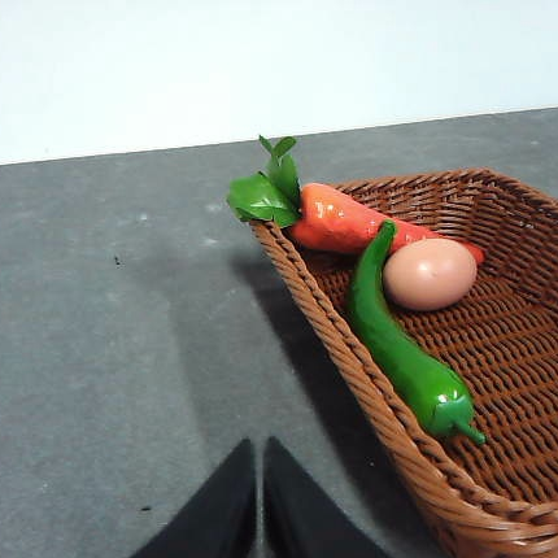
Which direction, left or right, would a camera pan that heads toward the green pepper at pixel (x=436, y=395)?

right

Starting a slow upward pan at the bottom of the picture, which would a viewer see before the other: the pinkish-tan egg at pixel (x=427, y=275) or the green pepper at pixel (x=436, y=395)?

the green pepper

The pinkish-tan egg at pixel (x=427, y=275) would vanish from the frame earliest under a pan in which direction, right or left?

left

A graduated filter darkens the photo progressively toward its top edge. Which of the pinkish-tan egg at pixel (x=427, y=275) or the green pepper at pixel (x=436, y=395) gets darkened more?

the pinkish-tan egg

